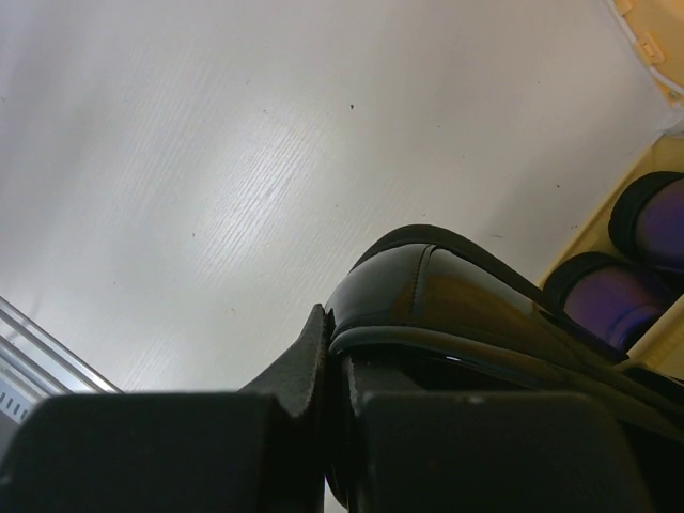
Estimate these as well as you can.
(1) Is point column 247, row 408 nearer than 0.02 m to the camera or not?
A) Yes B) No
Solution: B
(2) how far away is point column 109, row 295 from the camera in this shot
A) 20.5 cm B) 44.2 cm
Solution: B
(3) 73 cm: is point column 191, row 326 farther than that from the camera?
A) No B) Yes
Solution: A
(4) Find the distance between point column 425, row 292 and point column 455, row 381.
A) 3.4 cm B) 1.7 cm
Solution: A
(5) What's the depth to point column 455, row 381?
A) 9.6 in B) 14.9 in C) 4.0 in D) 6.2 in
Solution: C
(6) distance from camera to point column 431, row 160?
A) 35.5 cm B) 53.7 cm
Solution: A
